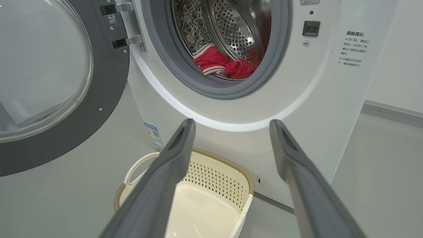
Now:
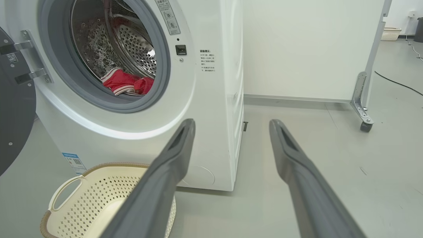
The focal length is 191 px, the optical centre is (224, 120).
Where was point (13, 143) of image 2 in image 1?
[103, 109]
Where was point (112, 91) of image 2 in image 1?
[202, 69]
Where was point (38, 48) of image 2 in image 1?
[137, 12]
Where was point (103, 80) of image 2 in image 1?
[194, 56]
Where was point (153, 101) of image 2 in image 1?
[250, 90]
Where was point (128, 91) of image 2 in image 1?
[218, 72]
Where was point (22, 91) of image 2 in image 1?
[118, 57]
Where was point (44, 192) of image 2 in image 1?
[121, 155]
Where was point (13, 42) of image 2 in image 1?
[115, 3]
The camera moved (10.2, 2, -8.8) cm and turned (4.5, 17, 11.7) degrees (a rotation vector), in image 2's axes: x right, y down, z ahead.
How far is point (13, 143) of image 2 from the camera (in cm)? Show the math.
Match in image 1: (103, 109)
Lens distortion: too large to triangulate
Depth by eye ~ 41.7 cm
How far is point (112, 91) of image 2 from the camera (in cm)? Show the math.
Match in image 1: (202, 69)
Lens distortion: small
With the camera's turn undone = (202, 69) rotated by (-4.5, -17, -11.7) degrees = (133, 93)
Shift in x = 133 - 112 = 21 px
Pixels from centre = 133 - 224 = -91 px
Depth = (focal length * move right - pixels from centre * move ahead) / shift = (191 * 10.2 - (-91) * (-8.8)) / 21 = (1948.2 - 800.8) / 21 = 1147.4 / 21 = 54.6 cm
